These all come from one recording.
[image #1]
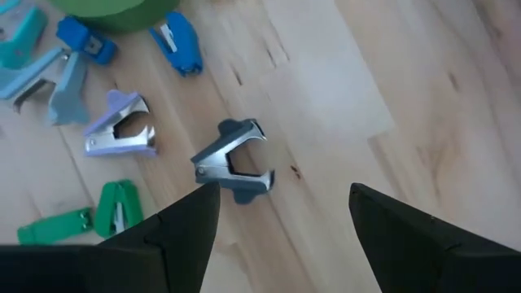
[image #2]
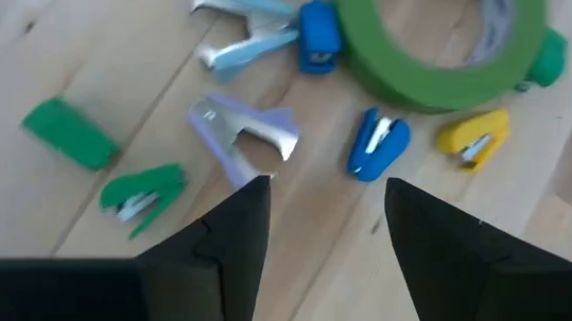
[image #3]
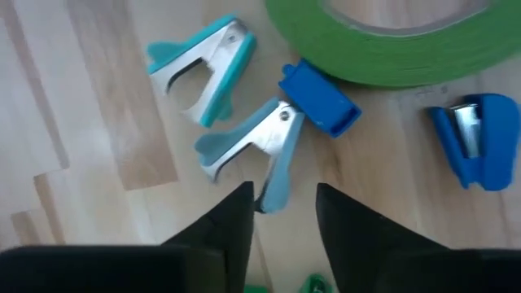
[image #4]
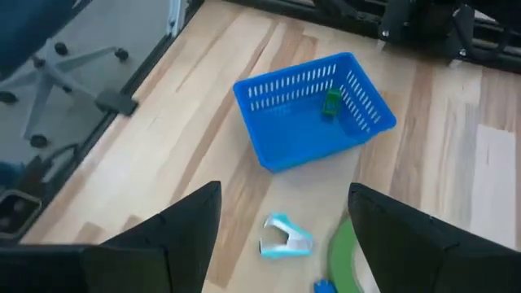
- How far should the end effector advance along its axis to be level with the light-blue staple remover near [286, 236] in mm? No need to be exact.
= 130
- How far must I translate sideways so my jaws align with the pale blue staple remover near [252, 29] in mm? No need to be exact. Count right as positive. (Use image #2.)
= -34
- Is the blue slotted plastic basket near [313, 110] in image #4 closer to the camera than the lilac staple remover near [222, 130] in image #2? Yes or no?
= No
